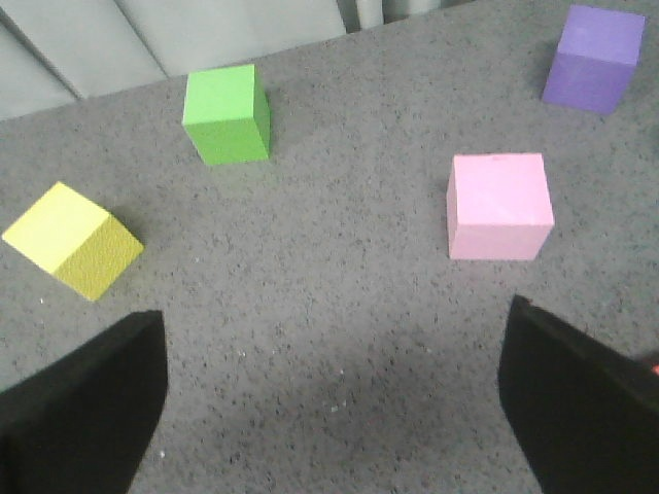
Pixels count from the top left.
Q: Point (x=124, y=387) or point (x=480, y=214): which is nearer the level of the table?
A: Point (x=480, y=214).
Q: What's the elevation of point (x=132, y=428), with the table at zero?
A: Approx. 0.277 m.
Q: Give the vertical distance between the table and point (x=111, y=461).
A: Approx. 0.282 m.
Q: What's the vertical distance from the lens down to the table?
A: Approx. 0.367 m.
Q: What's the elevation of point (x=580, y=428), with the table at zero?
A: Approx. 0.278 m.
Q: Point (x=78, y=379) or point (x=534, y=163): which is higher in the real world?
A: Point (x=78, y=379).
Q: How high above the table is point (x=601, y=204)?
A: Approx. 0.000 m.
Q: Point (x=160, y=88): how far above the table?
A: Approx. 0.000 m.
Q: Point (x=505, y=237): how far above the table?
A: Approx. 0.040 m.
